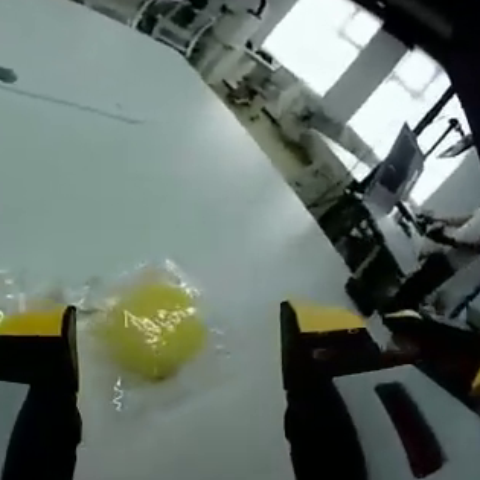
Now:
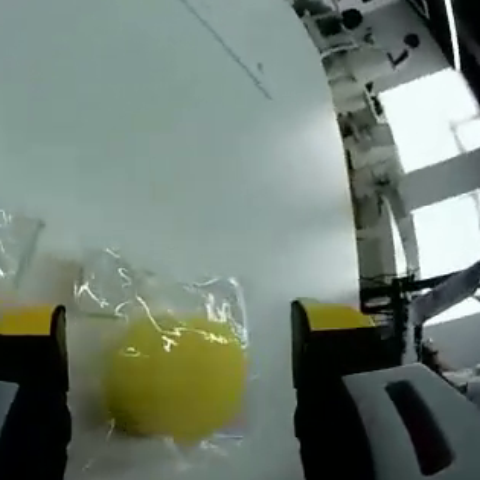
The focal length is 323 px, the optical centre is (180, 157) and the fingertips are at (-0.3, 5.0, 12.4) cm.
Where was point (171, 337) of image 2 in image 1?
[144, 316]
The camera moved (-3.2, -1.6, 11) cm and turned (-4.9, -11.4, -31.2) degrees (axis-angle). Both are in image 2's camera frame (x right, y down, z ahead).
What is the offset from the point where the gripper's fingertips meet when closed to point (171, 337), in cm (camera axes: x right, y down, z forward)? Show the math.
In image 1: (144, 316)
Lens distortion: too large to triangulate
Estimated depth ~ 13.7 cm
Right of the camera ~ -0.4 cm
Down from the camera ~ 8.6 cm
From the fingertips = (right, down, depth) - fingertips = (-0.4, 8.6, 13.7) - (-0.3, 5.0, 12.4) = (-0.1, 3.6, 1.3) cm
Between the fingers? no
